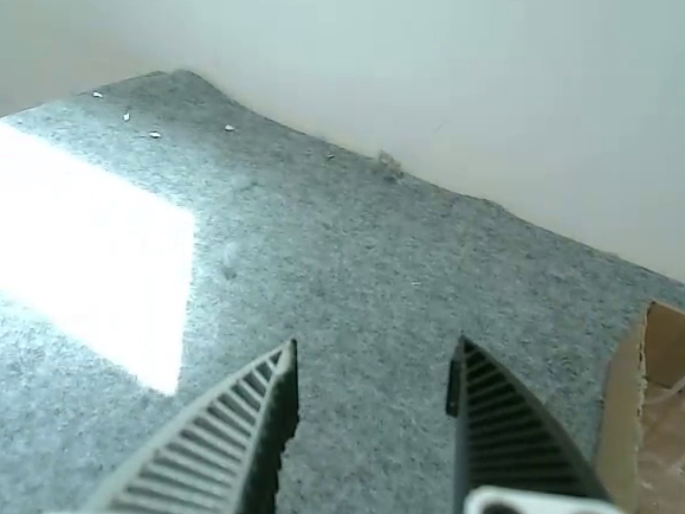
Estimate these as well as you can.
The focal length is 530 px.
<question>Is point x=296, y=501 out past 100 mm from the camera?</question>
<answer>yes</answer>
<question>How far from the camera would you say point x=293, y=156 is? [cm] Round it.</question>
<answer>I'd say 51 cm.</answer>
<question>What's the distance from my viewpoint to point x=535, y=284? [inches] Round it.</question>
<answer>I'd say 16 in.</answer>
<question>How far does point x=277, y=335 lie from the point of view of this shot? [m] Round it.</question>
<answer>Close to 0.32 m.</answer>
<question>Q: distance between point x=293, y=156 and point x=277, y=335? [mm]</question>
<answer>Approximately 235 mm.</answer>
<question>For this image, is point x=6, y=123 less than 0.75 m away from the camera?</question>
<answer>yes</answer>
